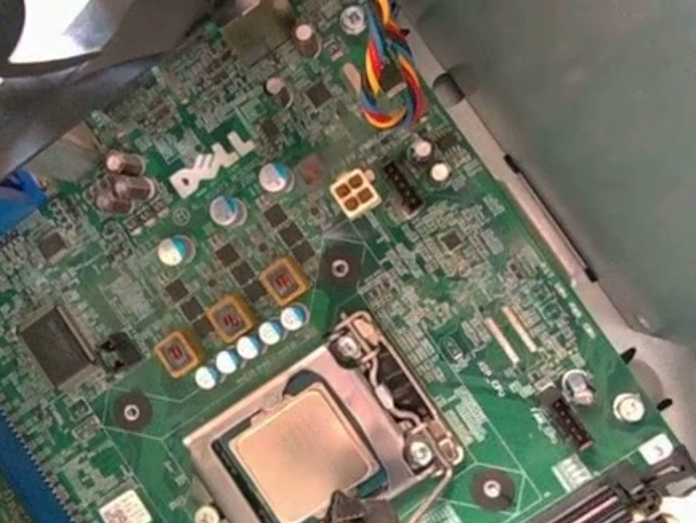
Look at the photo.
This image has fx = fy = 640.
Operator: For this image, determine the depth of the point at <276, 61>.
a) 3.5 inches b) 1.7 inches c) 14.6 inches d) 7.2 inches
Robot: d) 7.2 inches
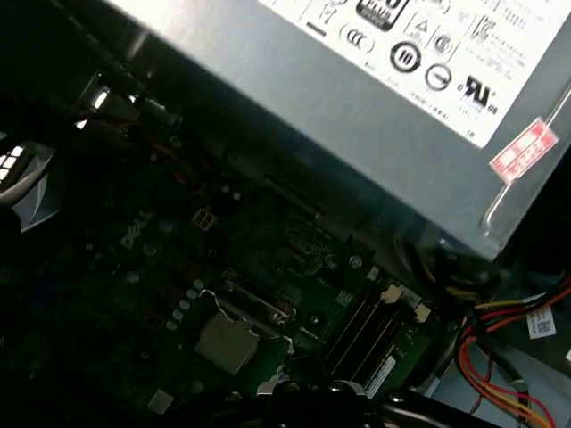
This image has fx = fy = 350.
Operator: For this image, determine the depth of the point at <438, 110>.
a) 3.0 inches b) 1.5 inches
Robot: a) 3.0 inches
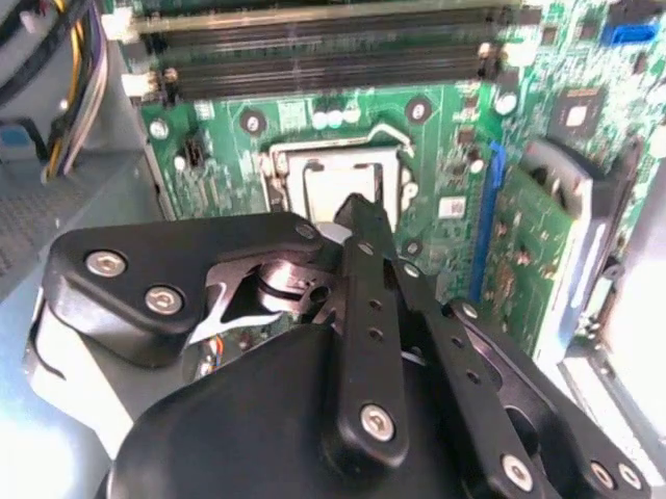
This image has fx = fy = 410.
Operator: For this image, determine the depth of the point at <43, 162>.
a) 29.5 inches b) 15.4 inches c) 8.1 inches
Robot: c) 8.1 inches
